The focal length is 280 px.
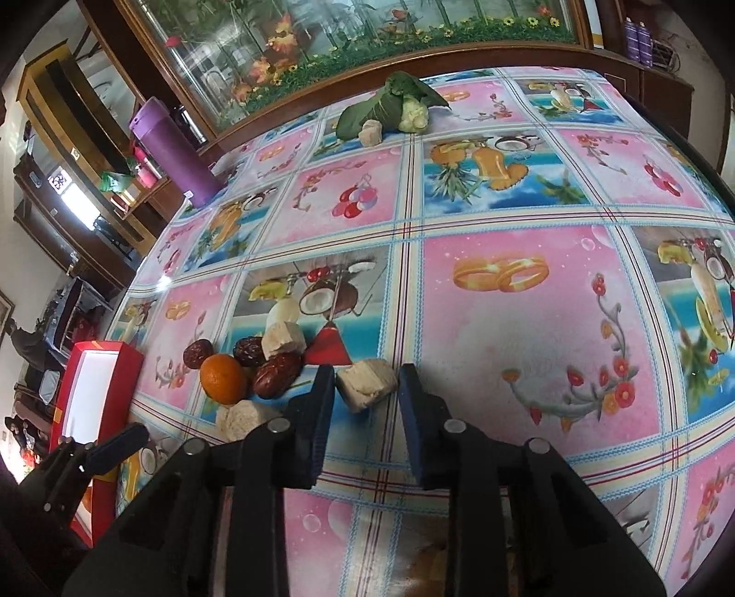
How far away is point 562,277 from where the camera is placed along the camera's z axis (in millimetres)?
123

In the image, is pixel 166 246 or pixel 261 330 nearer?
pixel 261 330

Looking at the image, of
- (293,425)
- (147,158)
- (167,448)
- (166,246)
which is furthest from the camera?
(147,158)

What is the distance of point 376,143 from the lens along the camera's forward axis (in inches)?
10.91

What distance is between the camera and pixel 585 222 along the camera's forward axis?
13.3cm

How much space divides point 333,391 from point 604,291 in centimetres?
14.5

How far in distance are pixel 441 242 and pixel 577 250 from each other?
0.086 meters

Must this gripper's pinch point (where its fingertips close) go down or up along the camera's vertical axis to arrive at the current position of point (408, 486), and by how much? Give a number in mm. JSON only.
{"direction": "down", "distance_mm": 41}

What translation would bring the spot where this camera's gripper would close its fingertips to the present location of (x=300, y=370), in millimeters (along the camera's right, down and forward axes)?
(-37, 1, 23)

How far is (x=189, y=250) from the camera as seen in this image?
32.1 centimetres

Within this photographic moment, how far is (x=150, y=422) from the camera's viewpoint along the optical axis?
0.177m

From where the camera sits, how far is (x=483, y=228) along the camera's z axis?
0.526ft

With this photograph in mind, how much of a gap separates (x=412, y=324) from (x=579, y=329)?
0.086 m

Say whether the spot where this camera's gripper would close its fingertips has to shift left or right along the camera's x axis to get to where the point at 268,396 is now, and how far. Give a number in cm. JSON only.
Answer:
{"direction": "left", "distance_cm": 5.4}

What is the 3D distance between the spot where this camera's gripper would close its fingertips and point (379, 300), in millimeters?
49

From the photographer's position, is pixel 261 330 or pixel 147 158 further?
pixel 147 158

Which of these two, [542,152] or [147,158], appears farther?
[147,158]

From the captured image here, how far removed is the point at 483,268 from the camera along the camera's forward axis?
0.145m

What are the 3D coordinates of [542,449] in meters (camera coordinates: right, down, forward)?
(0.051, 0.042, 0.061)

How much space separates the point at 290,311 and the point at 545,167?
0.732 ft

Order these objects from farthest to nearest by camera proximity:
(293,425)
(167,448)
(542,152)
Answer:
(542,152), (167,448), (293,425)

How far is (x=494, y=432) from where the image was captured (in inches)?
3.95

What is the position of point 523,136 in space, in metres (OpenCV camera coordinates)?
(0.151, -0.158, 0.203)

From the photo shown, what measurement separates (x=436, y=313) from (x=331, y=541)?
125 millimetres

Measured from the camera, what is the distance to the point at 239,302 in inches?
8.23

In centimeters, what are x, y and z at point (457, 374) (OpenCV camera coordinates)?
(4.2, 3.2, 12.1)

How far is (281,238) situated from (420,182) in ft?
0.414
